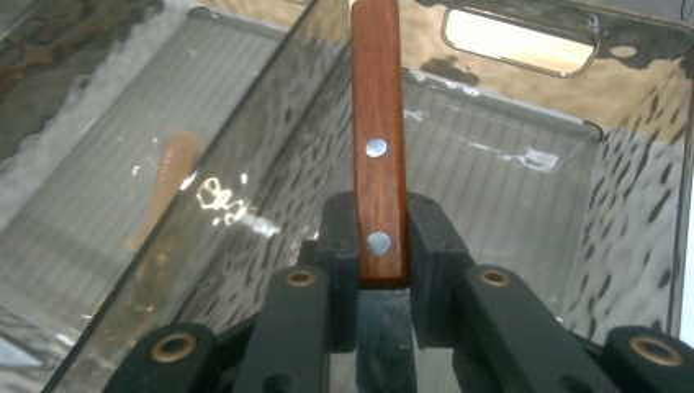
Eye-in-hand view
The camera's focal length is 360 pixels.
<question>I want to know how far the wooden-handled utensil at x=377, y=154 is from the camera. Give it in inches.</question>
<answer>Roughly 3.8 in from the viewpoint.</answer>
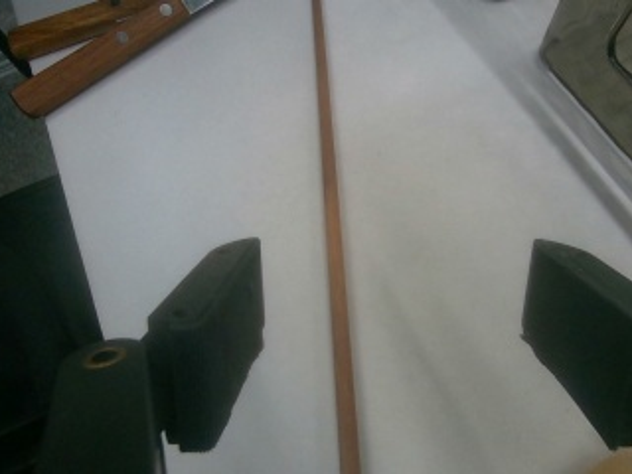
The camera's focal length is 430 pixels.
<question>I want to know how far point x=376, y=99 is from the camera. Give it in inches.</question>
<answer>Roughly 8.3 in from the viewpoint.</answer>
